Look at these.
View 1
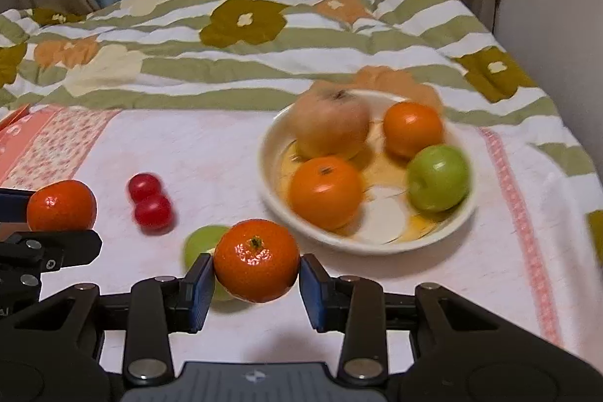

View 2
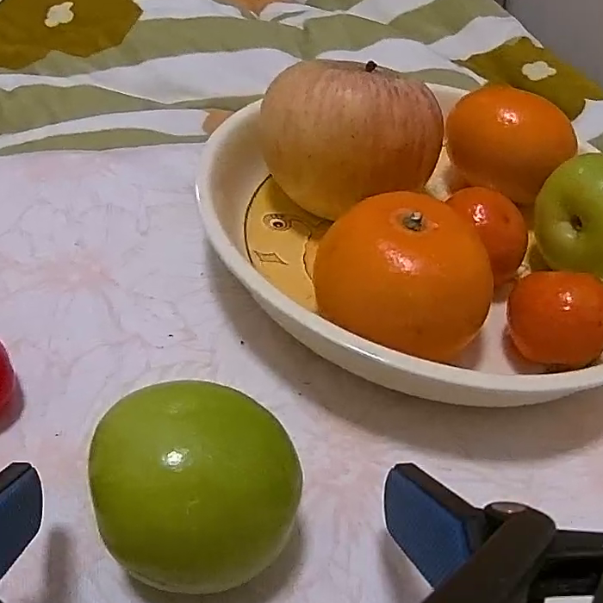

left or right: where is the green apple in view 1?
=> right
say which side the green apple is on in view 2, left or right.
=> left
